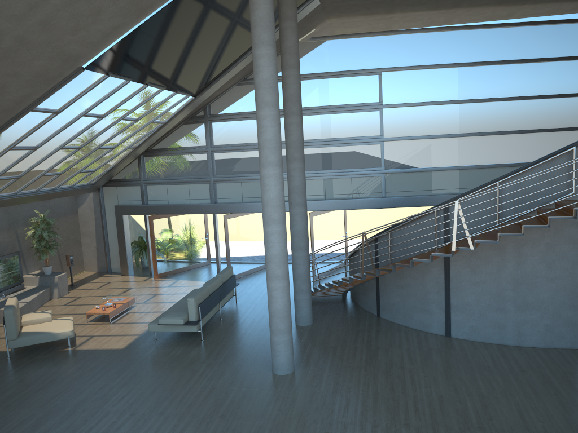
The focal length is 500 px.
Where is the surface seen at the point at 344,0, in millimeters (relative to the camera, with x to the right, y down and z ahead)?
(1289, -5069, 11722)

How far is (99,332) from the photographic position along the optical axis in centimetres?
1093

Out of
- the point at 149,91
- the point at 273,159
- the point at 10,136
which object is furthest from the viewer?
the point at 149,91

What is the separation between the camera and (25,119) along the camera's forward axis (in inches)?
345

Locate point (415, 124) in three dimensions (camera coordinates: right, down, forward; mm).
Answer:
(3442, -2503, 13657)

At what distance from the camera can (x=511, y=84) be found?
13460mm

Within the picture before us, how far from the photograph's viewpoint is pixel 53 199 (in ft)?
51.0

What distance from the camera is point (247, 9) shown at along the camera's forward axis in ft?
31.8

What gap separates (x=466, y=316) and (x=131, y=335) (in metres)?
6.80

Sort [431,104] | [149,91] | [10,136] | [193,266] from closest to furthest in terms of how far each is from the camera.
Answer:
[10,136], [149,91], [431,104], [193,266]

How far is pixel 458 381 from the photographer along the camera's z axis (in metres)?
7.79

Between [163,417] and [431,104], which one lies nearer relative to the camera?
[163,417]

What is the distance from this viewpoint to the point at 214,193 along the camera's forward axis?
14.9 meters

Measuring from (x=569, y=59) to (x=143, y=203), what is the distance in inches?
505

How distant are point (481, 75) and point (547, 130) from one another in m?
2.34

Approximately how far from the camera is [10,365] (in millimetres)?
9402

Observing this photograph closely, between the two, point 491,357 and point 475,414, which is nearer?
point 475,414

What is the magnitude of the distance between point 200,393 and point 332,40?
32.3 feet

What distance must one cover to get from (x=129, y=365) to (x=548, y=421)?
22.2ft

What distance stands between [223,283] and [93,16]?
651 centimetres

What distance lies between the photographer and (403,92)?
1356 cm

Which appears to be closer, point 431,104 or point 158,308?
point 158,308

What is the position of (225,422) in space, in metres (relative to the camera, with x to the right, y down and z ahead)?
(-0.89, 2.87, 6.99)
